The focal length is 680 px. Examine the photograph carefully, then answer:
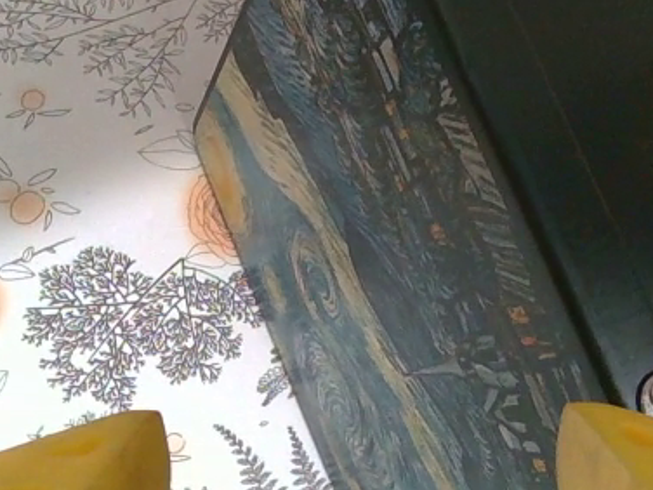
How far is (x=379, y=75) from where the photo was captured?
0.132 meters

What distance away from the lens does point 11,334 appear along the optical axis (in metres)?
0.245

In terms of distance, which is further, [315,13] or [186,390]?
[186,390]

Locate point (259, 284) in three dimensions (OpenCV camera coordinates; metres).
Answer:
(-0.025, 0.014, 0.259)

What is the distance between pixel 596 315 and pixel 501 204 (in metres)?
0.023

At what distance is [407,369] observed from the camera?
0.168 metres

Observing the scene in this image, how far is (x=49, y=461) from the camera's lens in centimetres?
7.8

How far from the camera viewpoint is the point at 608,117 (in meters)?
0.116

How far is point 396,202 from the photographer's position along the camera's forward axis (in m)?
0.143

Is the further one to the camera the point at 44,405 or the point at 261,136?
the point at 44,405

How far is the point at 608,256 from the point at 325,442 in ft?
0.548

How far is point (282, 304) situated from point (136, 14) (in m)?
0.138

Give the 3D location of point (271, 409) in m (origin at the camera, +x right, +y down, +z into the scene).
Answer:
(-0.021, 0.063, 0.268)

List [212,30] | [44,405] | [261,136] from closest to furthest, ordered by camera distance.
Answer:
[261,136], [44,405], [212,30]

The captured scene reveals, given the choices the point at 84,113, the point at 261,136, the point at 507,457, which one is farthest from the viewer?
the point at 84,113

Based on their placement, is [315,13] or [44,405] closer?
[315,13]

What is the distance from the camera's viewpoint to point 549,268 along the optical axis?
10.8 cm

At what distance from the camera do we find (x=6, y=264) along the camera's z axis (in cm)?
24.9

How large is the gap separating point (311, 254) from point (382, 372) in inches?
1.59

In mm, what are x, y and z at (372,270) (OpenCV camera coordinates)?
(11, 6, 166)

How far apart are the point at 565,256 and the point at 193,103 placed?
0.204 meters

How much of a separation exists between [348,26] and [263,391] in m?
0.169

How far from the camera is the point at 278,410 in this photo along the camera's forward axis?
26.8 centimetres
